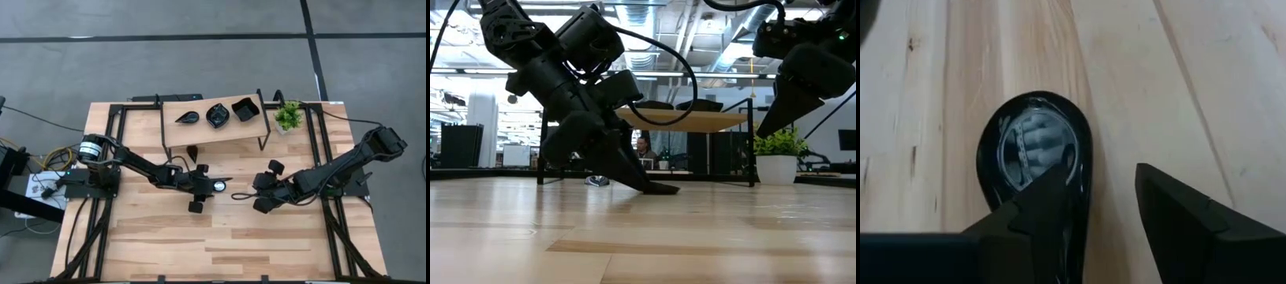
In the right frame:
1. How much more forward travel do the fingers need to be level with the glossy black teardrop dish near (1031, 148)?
0.5 inches
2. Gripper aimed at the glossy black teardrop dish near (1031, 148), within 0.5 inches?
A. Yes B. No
B
